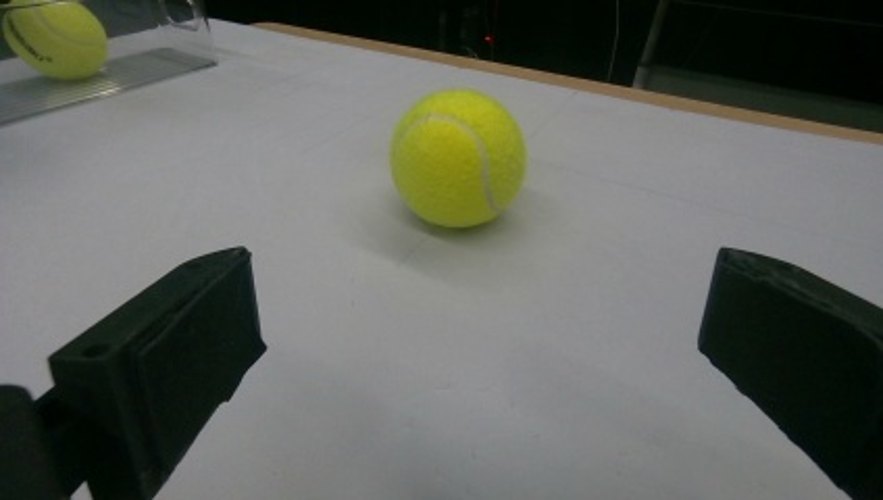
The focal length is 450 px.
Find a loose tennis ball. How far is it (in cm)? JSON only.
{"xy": [459, 157], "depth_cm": 19.5}
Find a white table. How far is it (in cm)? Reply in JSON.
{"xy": [582, 344], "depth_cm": 17.8}
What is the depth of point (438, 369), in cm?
16.7
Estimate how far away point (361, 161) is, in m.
0.292
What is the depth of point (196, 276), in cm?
7.6
